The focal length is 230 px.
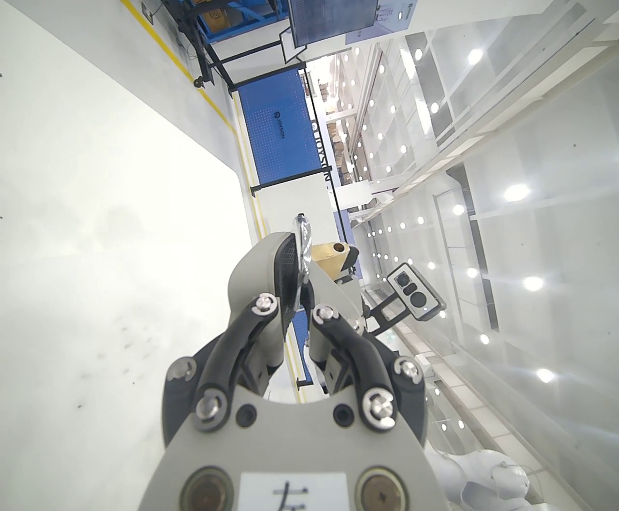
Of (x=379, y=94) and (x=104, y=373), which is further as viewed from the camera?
(x=379, y=94)

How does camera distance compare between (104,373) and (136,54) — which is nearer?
(104,373)

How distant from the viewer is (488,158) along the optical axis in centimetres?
504.4

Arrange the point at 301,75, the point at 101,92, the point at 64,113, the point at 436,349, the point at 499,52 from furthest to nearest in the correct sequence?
the point at 436,349, the point at 499,52, the point at 301,75, the point at 101,92, the point at 64,113

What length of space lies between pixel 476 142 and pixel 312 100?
4400 mm

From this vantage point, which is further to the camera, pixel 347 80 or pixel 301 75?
pixel 347 80

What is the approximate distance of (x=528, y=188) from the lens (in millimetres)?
4444

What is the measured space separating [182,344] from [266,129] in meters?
3.686

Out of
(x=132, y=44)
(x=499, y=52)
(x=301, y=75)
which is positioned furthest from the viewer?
(x=499, y=52)

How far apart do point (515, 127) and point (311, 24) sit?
4898mm

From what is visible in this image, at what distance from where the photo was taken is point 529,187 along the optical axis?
4.420 meters

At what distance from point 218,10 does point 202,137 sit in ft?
4.768

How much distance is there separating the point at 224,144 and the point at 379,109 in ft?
19.252

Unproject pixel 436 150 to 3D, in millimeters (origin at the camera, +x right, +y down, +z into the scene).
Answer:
(3311, -2573, 5504)

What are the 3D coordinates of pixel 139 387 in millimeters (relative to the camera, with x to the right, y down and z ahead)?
(-180, 147, 248)

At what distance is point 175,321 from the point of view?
32.7cm

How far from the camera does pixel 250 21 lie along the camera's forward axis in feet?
8.003

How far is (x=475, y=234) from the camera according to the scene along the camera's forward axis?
5.789 m

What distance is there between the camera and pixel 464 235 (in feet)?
19.727

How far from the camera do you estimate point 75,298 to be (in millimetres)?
199

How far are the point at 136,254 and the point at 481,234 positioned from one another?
718.0cm

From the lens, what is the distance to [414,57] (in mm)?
5271

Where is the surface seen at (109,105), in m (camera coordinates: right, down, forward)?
(-0.236, -0.186, 0.265)
